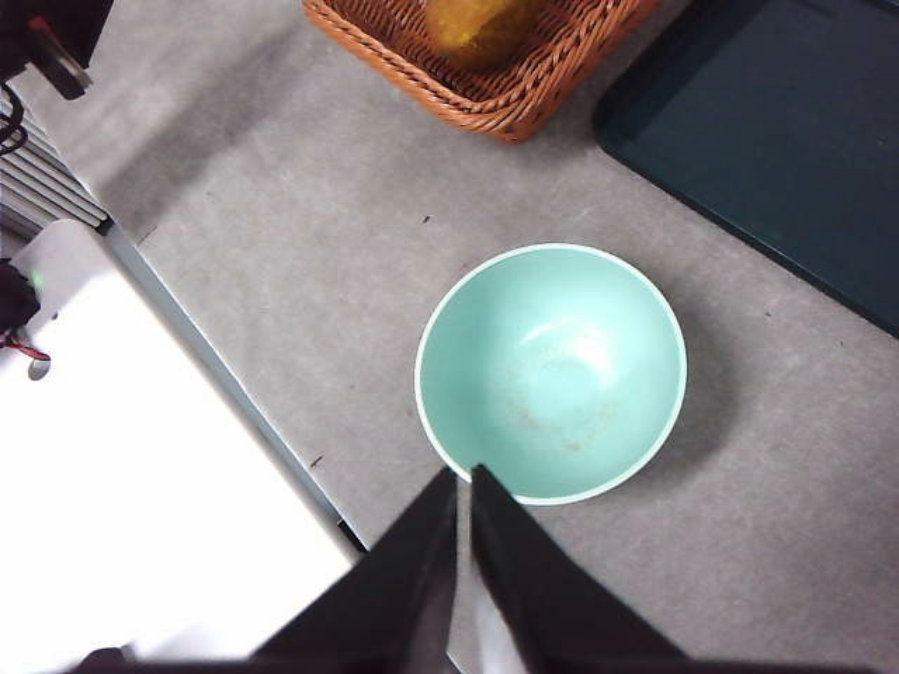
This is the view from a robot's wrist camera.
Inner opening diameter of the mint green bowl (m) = 0.111
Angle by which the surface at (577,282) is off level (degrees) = 67
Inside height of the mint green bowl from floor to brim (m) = 0.051
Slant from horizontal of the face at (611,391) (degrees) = 23
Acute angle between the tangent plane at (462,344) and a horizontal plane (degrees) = 64
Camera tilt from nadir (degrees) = 26
